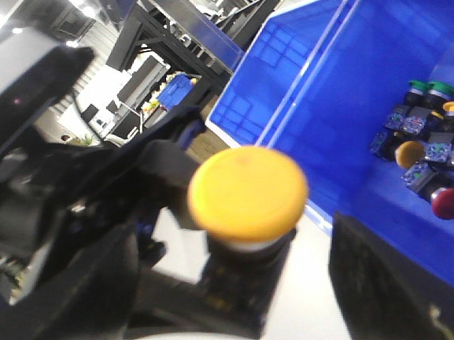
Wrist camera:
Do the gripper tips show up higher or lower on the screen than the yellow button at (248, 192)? Lower
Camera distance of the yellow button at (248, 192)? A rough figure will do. ~5 in
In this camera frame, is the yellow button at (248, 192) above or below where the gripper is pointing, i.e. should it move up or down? Up
